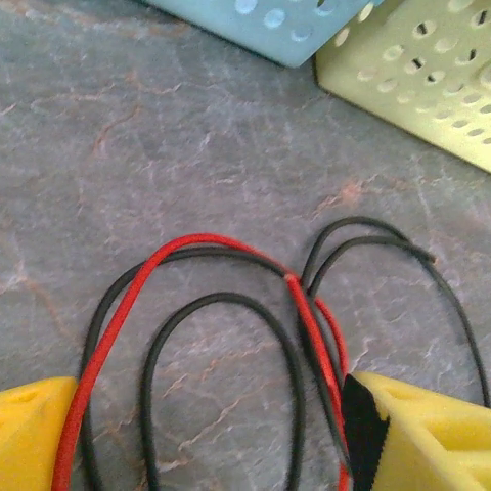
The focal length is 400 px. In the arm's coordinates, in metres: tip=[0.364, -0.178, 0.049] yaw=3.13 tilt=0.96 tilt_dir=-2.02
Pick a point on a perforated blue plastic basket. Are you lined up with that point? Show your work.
Perforated blue plastic basket: pixel (285, 31)
Spot straight below the gripper: (152, 398)
Gap right in the image: about 0.044 m
Gap up in the image: about 0.153 m
Image right, in the arm's axes = (cos(yaw), sin(yaw)) = (cos(3.13), sin(3.13)) = (-1.000, 0.012)
Image up, in the arm's axes = (-sin(yaw), cos(yaw)) = (-0.012, -1.000)
Move = gap right * image right + gap up * image up = 0.044 * (-1.000, 0.012) + 0.153 * (-0.012, -1.000) = (-0.046, -0.152) m
Target = tip + move = (0.364, -0.178) + (-0.046, -0.152) = (0.318, -0.330) m
Length of the move = sqrt((-0.046)^2 + (-0.152)^2) = 0.159 m
Lined up (within 0.02 m)? 0.159 >= 0.02, so no
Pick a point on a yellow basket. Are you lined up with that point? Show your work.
Yellow basket: pixel (445, 69)
Spot straight below the gripper: (152, 398)
Gap right in the image: about 0.119 m
Gap up in the image: about 0.145 m
Image right, in the arm's axes = (cos(yaw), sin(yaw)) = (cos(3.13), sin(3.13)) = (-1.000, 0.012)
Image up, in the arm's axes = (-sin(yaw), cos(yaw)) = (-0.012, -1.000)
Move = gap right * image right + gap up * image up = 0.119 * (-1.000, 0.012) + 0.145 * (-0.012, -1.000) = (-0.121, -0.144) m
Target = tip + move = (0.364, -0.178) + (-0.121, -0.144) = (0.243, -0.322) m
Length of the move = sqrt((-0.121)^2 + (-0.144)^2) = 0.188 m
Lined up (within 0.02 m)? 0.188 >= 0.02, so no
